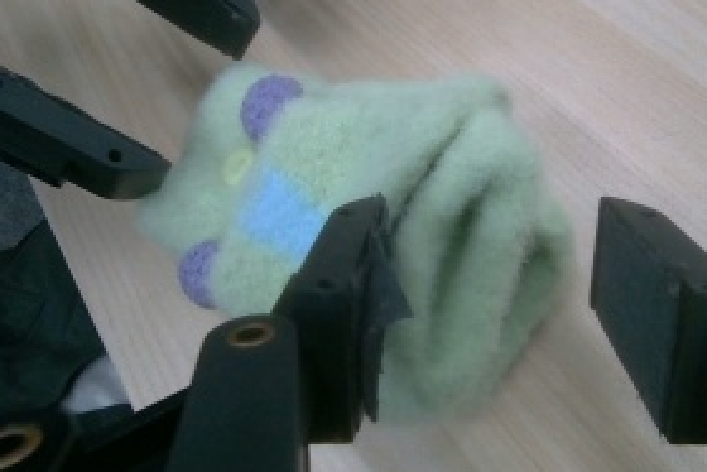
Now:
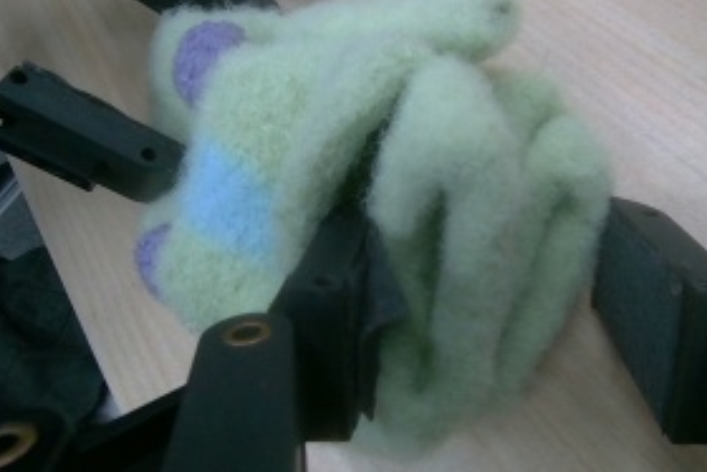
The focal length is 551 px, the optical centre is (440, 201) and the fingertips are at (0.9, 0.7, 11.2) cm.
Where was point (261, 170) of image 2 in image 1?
[312, 194]
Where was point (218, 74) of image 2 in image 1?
[283, 117]
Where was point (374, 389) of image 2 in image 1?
[377, 391]
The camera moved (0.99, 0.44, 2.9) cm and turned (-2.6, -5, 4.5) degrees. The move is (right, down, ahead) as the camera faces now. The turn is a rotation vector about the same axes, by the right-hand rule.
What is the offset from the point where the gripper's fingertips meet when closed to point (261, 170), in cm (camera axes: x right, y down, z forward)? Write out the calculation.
Match in image 1: (312, 194)
Lens distortion: small
With the camera's turn undone = (312, 194) rotated by (2.6, 5, -4.5) degrees = (361, 177)
Shift in x = 361 − 261 = 100 px
Pixels from centre = 361 − 440 = -79 px
Depth = (focal length × move right − pixels from centre × move ahead) ÷ shift = (551 × 0.99 − (-79) × 2.9) ÷ 100 = (545.49 − (-229.1)) ÷ 100 = 774.59 ÷ 100 = 7.7 cm
Right of the camera = (x − centre x) × depth ÷ focal length = (261 − 440) × 7.7 ÷ 551 = -2.5 cm
Down from the camera = (y − centre y) × depth ÷ focal length = (170 − 201) × 7.7 ÷ 551 = -0.4 cm
From the fingertips = (right, down, depth) − fingertips = (-2.5, -0.4, 7.7) − (0.9, 0.7, 11.2) = (-3.4, -1.1, -3.5) cm
Between the fingers? no
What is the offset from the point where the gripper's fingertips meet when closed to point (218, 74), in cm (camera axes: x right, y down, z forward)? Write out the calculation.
Match in image 1: (283, 117)
Lens distortion: small
With the camera's turn undone = (283, 117) rotated by (2.6, 5, -4.5) degrees = (326, 104)
Shift in x = 326 − 218 = 108 px
Pixels from centre = 326 − 440 = -114 px
Depth = (focal length × move right − pixels from centre × move ahead) ÷ shift = (551 × 0.99 − (-114) × 2.9) ÷ 108 = (545.49 − (-330.6)) ÷ 108 = 876.09 ÷ 108 = 8.1 cm
Right of the camera = (x − centre x) × depth ÷ focal length = (218 − 440) × 8.1 ÷ 551 = -3.3 cm
Down from the camera = (y − centre y) × depth ÷ focal length = (74 − 201) × 8.1 ÷ 551 = -1.9 cm
From the fingertips = (right, down, depth) − fingertips = (-3.3, -1.9, 8.1) − (0.9, 0.7, 11.2) = (-4.2, -2.6, -3.1) cm
Between the fingers? no
